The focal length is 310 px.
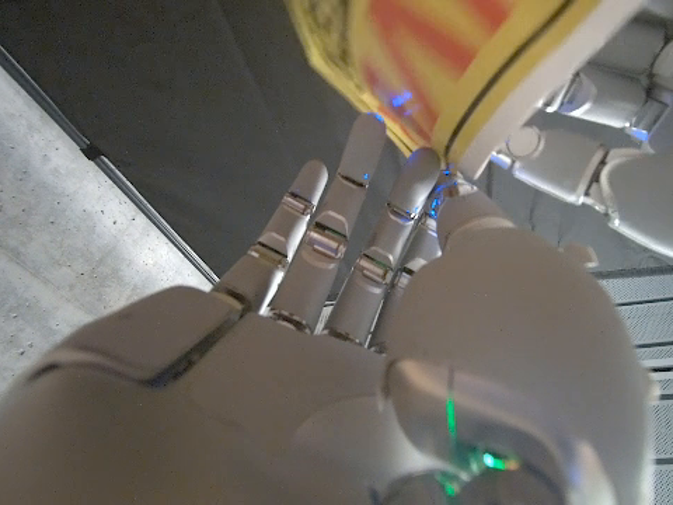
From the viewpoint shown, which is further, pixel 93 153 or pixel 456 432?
pixel 93 153

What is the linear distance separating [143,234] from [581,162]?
3.162 feet

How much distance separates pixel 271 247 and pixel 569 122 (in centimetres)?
61.0

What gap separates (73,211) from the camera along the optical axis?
70.8cm

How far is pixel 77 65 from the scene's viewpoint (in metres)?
0.566

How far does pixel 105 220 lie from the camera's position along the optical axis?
30.42 inches

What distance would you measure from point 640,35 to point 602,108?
0.085ft

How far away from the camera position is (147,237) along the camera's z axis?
0.881 m

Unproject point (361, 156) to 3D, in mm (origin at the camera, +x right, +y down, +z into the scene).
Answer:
(11, -39, 138)

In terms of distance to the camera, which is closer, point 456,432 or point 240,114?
point 456,432

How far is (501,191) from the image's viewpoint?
2.028 feet

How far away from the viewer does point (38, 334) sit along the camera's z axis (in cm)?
61.6

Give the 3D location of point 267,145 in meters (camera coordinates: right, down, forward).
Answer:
(-0.130, -0.190, 0.622)

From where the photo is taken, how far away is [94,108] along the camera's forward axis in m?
0.618

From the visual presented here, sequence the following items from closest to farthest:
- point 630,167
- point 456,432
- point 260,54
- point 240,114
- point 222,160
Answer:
1. point 456,432
2. point 630,167
3. point 260,54
4. point 240,114
5. point 222,160

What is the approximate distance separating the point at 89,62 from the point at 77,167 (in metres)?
0.256

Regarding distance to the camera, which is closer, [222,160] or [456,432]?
[456,432]

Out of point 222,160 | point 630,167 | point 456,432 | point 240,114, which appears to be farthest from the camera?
point 222,160

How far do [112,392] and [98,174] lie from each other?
0.901 metres

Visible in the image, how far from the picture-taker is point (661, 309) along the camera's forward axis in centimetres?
99.8

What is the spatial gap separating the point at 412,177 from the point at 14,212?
775mm

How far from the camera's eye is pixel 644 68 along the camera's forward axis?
0.125m

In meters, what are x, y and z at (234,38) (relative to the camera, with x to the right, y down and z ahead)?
(-0.153, -0.302, 0.504)
